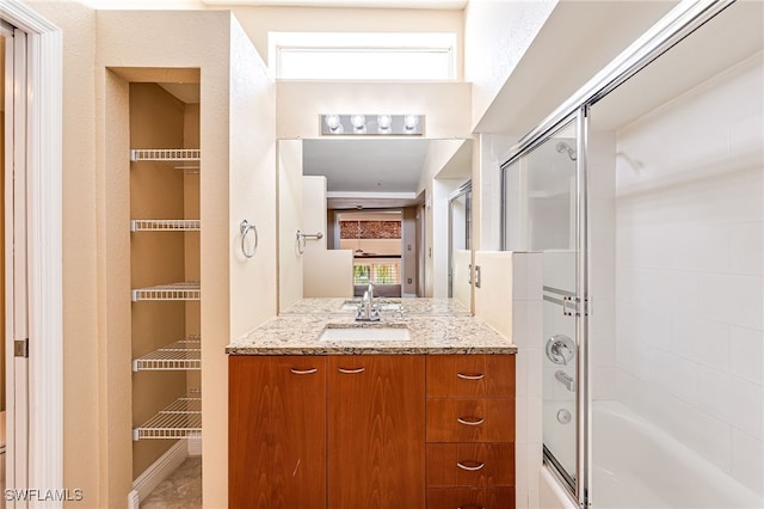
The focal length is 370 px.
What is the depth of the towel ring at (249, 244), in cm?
172.9
